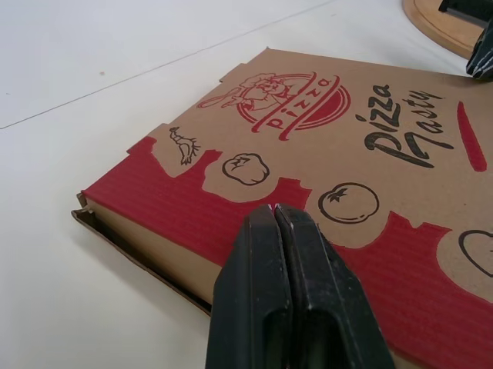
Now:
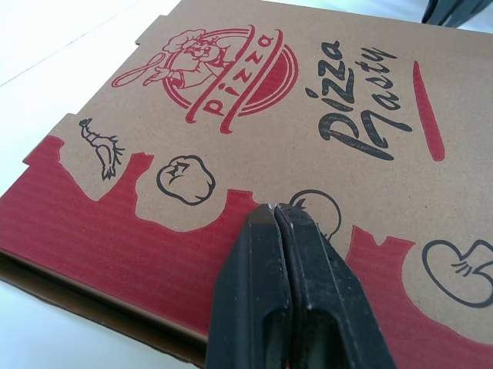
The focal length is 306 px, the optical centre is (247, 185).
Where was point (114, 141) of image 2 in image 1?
[193, 141]
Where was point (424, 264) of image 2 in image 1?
moved
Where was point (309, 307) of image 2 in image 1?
on the gripper
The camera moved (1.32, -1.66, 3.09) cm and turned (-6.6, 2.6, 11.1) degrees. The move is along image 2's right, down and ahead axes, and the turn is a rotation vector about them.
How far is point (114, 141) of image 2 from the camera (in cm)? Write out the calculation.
In image 1: (193, 141)
Lens distortion: small
Without the rotation = (193, 141) rotated by (6.6, -2.6, -11.1) degrees = (166, 117)
Parallax in x = 166 - 114 = 52 px
Pixels from centre = 166 - 247 = -81 px
Depth = (focal length · move right - pixels from centre · move ahead) / parallax = (306 · 1.32 - (-81) · 3.09) / 52 = (403.92 - (-250.29)) / 52 = 654.21 / 52 = 12.6 cm
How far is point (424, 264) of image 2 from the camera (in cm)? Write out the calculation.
In image 1: it moved, so can't triangulate
Depth by eye ≈ 9.2 cm
